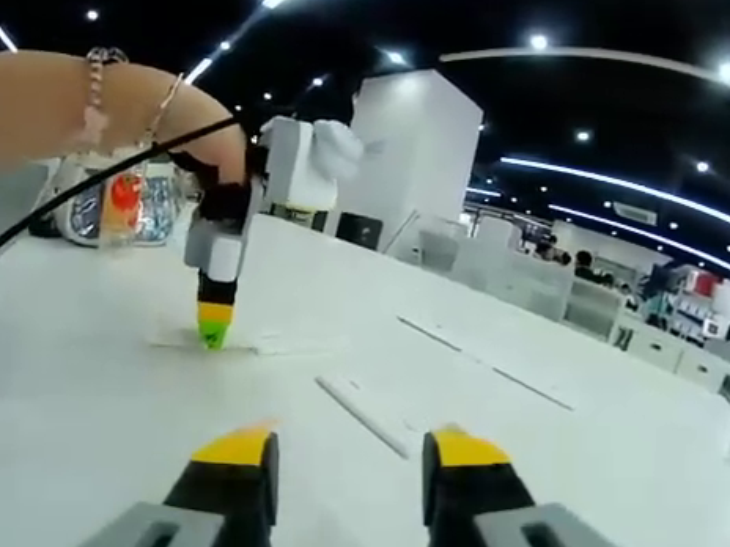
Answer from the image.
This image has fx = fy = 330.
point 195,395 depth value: 18.8 cm
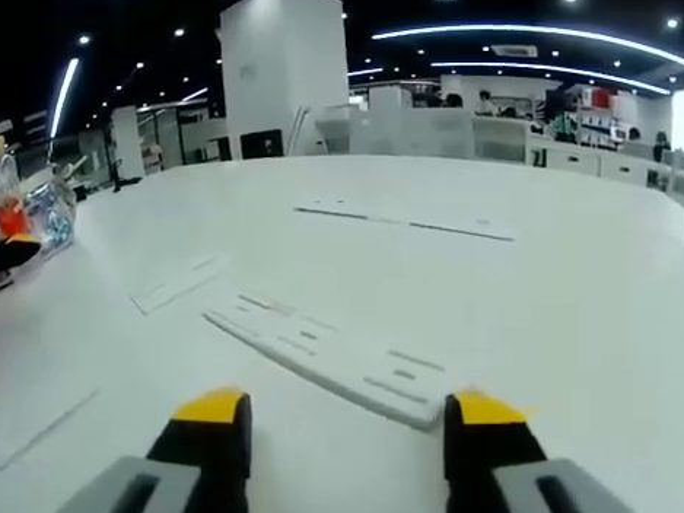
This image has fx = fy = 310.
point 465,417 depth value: 8.2 cm
